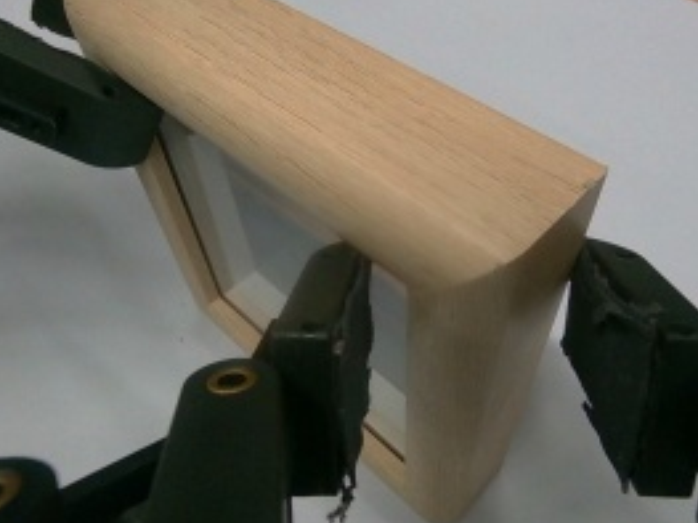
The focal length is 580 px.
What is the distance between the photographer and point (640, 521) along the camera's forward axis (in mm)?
162

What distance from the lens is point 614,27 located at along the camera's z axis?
32.7cm

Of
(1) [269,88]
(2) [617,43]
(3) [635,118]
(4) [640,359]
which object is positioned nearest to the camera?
(4) [640,359]

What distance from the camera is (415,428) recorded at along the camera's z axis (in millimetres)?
109

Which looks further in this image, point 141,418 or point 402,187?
point 141,418

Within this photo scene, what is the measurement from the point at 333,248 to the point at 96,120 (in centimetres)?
7.5

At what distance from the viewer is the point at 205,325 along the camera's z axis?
21.8 centimetres

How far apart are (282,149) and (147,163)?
0.271ft

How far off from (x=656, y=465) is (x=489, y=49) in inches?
11.47

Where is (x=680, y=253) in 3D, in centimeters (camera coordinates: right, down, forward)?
(13.5, -0.3, 22.0)

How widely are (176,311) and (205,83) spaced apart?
0.140 meters

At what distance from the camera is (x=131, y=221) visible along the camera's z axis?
253 mm

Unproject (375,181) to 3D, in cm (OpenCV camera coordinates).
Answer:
(0.4, -1.1, 8.1)

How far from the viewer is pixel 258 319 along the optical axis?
193 millimetres

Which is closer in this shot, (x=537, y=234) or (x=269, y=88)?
(x=537, y=234)

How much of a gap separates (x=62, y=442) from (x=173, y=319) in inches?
2.06

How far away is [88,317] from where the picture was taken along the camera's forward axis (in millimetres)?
225

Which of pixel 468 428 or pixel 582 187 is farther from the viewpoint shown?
pixel 468 428

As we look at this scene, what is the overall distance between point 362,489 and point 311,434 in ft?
0.373

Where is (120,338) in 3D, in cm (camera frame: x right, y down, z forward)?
(-8.1, 2.8, 21.7)

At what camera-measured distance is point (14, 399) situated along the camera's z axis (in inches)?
8.10

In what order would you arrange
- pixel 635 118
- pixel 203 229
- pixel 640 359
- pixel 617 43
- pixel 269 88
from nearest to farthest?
pixel 640 359, pixel 269 88, pixel 203 229, pixel 635 118, pixel 617 43

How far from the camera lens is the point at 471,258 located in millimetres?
73
